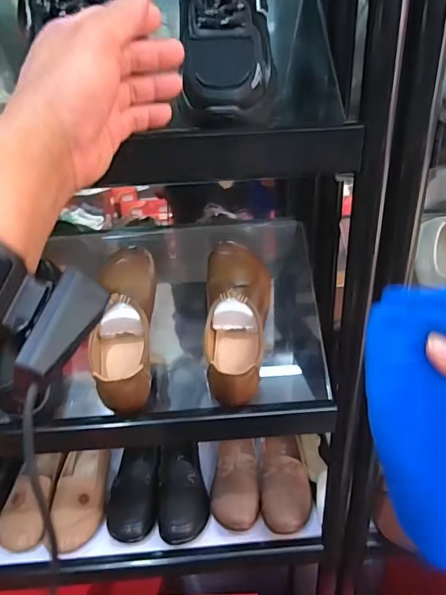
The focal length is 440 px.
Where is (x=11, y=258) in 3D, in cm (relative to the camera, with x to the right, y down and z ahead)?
(-10.6, -1.8, 22.6)

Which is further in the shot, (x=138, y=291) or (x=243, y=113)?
(x=138, y=291)

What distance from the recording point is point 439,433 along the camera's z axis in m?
0.279

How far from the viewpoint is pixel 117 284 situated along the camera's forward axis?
63.6 cm

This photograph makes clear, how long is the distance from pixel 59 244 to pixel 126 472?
44.2 centimetres

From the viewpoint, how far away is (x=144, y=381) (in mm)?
540

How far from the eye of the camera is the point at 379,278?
466 millimetres

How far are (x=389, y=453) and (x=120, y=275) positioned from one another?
1.504 ft

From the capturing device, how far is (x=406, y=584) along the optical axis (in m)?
0.885

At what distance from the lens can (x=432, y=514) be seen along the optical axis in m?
0.276

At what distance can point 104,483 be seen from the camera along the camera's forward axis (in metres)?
0.748

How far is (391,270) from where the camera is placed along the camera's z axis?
1.516 ft

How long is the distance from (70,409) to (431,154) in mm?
742

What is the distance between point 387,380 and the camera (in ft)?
0.975

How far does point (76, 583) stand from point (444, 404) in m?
0.851

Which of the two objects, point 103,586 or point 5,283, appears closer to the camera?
point 5,283

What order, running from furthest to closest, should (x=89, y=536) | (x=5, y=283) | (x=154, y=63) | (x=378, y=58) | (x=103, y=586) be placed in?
(x=103, y=586) → (x=89, y=536) → (x=378, y=58) → (x=154, y=63) → (x=5, y=283)

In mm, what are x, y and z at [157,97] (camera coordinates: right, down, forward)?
(-48, -145, 349)

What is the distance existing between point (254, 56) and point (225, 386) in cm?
33.6

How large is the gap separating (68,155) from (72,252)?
2.115ft

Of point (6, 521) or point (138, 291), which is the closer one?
point (138, 291)

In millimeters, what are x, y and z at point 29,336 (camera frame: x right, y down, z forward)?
(-101, 22, 232)

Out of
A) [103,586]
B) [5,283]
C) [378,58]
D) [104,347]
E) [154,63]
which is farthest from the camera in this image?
[103,586]
